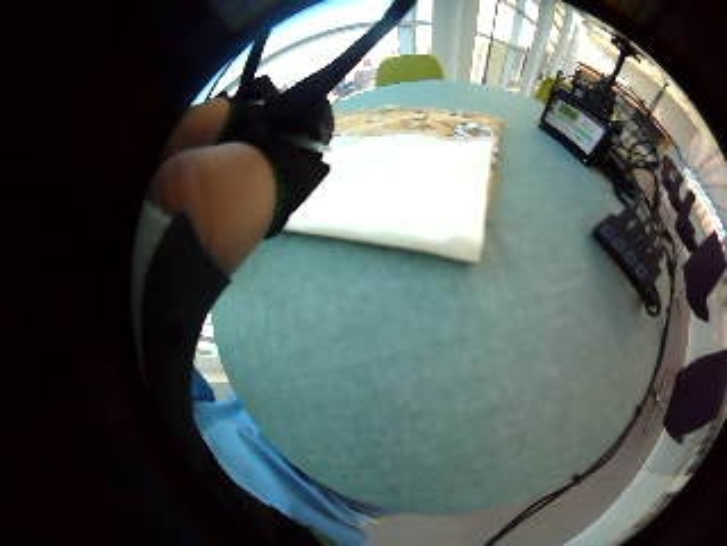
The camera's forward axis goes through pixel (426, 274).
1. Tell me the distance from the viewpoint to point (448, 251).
About 14 cm
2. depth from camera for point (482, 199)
About 15 cm
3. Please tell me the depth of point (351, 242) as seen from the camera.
About 16 cm
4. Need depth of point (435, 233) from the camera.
About 14 cm
